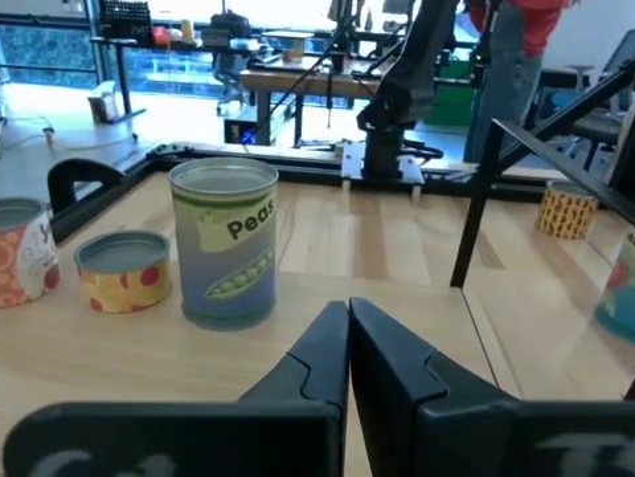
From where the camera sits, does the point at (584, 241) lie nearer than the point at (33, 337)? no
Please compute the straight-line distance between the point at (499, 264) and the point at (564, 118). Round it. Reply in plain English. The real-world distance between the point at (499, 264) and the point at (564, 118) is approximately 11in.
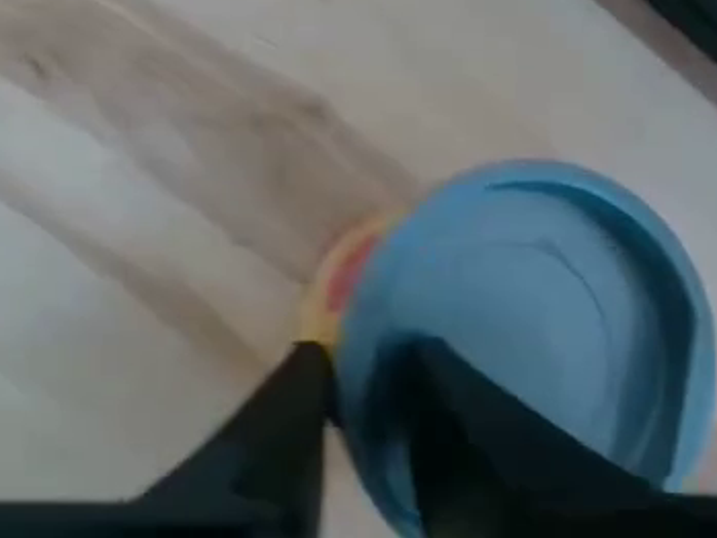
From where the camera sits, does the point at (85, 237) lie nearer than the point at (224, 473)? no
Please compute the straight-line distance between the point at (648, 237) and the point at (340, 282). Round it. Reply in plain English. The real-world distance between the point at (648, 237) and the point at (340, 282) is approximately 2in.
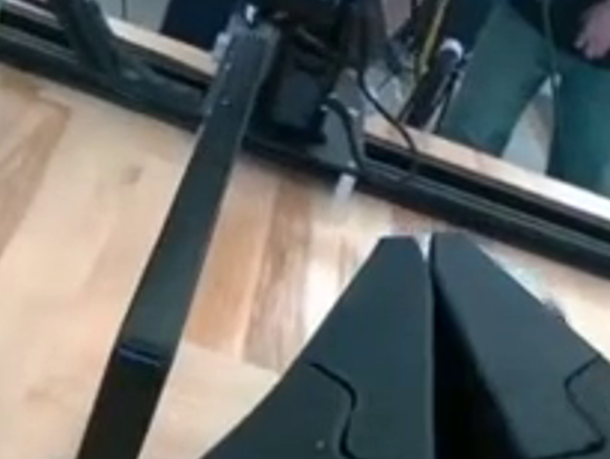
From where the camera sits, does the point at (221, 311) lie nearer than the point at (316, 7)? yes
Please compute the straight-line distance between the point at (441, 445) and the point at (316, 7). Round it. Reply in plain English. The real-world distance between the point at (441, 445) and the point at (316, 7) is approximately 23in.
